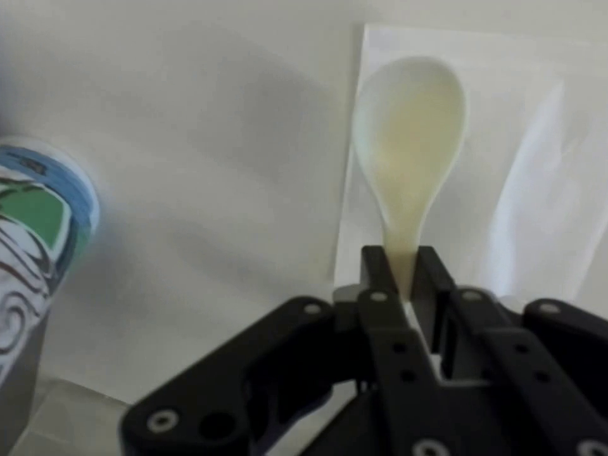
Tell me the distance from the viewpoint to point 363,311. In centimeters, please. Round it. Answer: 12 cm.
Camera distance of point 470,215? In centimeters, please. Round it. Answer: 21 cm.
Which is nearer to the camera, would you say: point 564,314 or point 512,258? Answer: Point 564,314.
How far back from the lens is point 183,188? In centimeters, please. Round it. Answer: 21 cm.
Looking at this photo, would you say point 287,423 is nearer to the camera than point 252,64? Write 1 for yes and 0 for no. Answer: 1
Say how far point 183,188 is from point 512,258. In centimeters, please. Round it. Answer: 16 cm.
